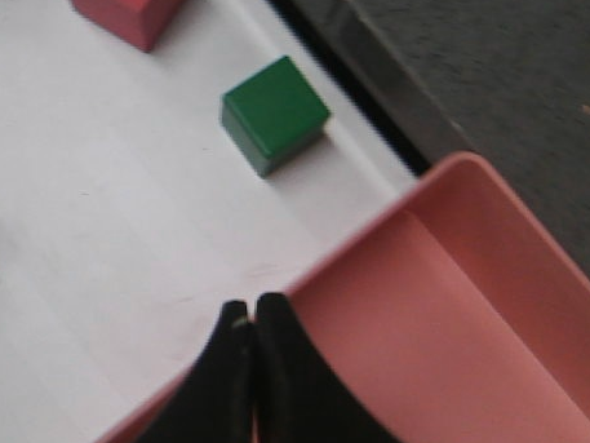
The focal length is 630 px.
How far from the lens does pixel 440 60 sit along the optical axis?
1.121ft

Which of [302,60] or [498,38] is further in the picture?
[302,60]

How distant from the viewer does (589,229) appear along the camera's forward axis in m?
0.341

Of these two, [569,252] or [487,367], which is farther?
[487,367]

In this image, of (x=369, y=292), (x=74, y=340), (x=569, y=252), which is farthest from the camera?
(x=369, y=292)

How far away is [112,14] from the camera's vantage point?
0.381m

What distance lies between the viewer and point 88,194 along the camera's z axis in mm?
397

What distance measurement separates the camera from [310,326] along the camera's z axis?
40.1cm

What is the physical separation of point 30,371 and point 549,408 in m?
0.315

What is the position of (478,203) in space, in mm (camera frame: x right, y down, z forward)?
(97, -10, 349)

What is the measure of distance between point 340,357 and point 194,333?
9.0 centimetres

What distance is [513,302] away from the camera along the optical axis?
38.8 cm

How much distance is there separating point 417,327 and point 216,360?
33.5 centimetres

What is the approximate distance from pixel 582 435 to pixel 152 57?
36.1 cm

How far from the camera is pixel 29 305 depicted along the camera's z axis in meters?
0.381

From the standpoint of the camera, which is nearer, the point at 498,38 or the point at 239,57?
the point at 498,38

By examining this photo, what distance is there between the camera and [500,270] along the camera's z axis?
0.374 metres

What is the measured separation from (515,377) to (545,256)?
0.380 ft

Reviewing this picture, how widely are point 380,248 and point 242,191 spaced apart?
95mm

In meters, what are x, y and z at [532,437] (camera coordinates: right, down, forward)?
(0.143, 0.130, 0.412)

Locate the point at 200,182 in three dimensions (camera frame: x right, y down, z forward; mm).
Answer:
(-61, -25, 407)

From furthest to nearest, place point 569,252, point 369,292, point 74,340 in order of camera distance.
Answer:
point 369,292
point 74,340
point 569,252

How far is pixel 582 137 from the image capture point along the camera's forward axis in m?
0.350
